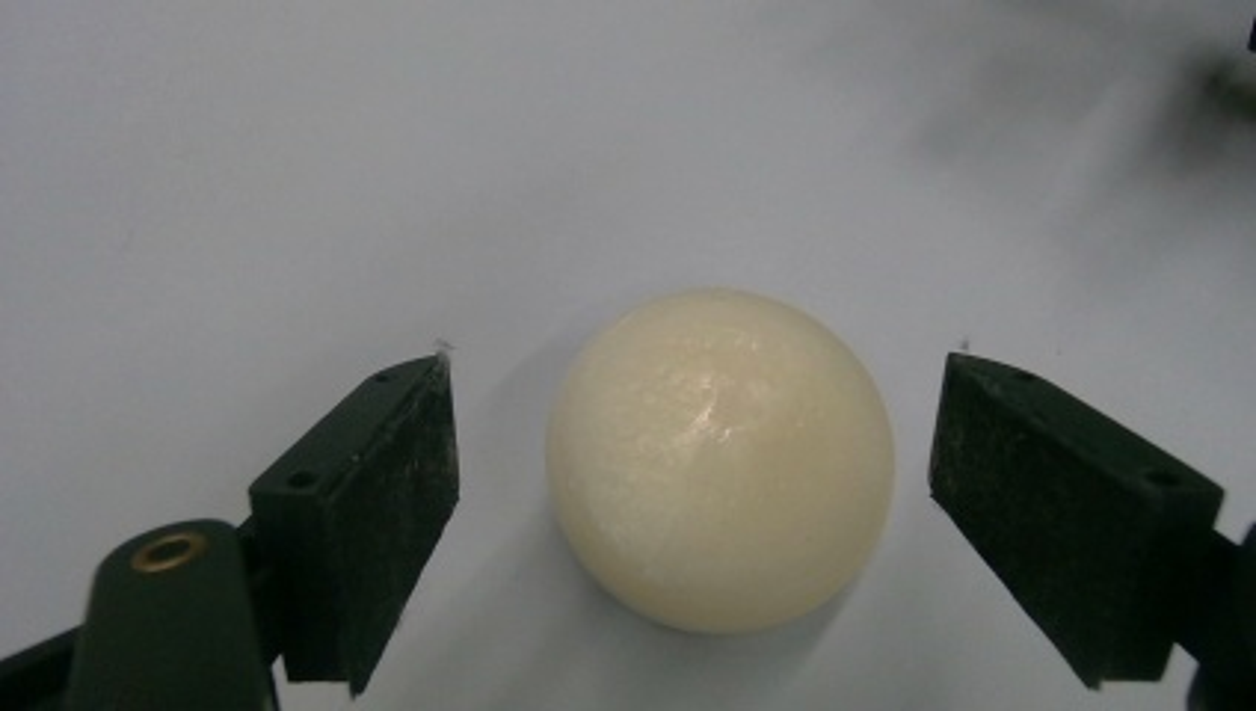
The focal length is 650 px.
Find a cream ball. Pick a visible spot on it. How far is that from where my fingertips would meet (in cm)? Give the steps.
Where the fingertips would meet: pixel (683, 398), depth ≈ 11.4 cm
Cream ball: pixel (721, 454), depth ≈ 11.4 cm
Ahead = object depth − fingertip depth = 11.4 − 11.4 = 0.0 cm
Right of the fingertips ≈ 0.7 cm
Down from the fingertips ≈ 1.0 cm
Distance = √(ahead² + right² + down²) = √(0.0² + 0.7² + 1.0²) = 1.2 cm
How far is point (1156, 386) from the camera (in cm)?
16.0
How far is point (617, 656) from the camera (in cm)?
12.8
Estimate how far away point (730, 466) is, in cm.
11.3
